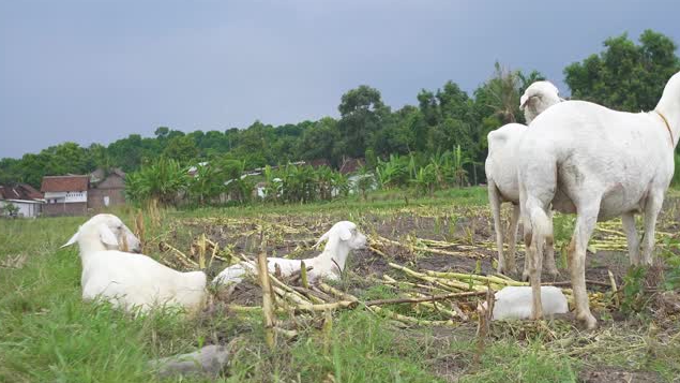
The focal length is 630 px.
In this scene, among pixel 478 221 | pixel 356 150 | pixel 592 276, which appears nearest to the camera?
pixel 592 276

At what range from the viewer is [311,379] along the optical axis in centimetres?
267

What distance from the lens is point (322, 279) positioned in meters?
5.05

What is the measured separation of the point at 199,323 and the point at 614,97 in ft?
115

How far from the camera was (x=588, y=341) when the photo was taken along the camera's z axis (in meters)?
3.09

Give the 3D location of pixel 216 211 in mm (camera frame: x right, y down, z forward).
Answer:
(-3057, 564, 17245)

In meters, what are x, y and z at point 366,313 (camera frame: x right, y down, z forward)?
(0.16, 0.69, 3.55)

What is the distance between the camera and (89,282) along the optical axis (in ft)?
14.0

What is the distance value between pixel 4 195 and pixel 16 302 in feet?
53.8

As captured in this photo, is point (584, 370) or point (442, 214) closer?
point (584, 370)

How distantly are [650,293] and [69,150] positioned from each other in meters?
63.0

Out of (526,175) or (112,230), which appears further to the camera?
(112,230)

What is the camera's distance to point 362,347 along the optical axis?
2.95m

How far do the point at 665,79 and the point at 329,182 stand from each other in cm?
2104

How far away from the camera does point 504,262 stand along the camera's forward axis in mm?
5603

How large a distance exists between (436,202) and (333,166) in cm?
4486

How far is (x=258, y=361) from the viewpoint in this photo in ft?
9.07

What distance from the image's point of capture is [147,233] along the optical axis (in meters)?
7.73

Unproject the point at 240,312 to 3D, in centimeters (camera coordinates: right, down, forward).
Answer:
(-56, 72, 386)

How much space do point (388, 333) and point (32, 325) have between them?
5.63 ft

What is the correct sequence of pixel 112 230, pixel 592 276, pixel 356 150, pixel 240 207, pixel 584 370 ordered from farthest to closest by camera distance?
1. pixel 356 150
2. pixel 240 207
3. pixel 112 230
4. pixel 592 276
5. pixel 584 370

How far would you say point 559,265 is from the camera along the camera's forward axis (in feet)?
18.6

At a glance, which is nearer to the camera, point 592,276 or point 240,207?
point 592,276
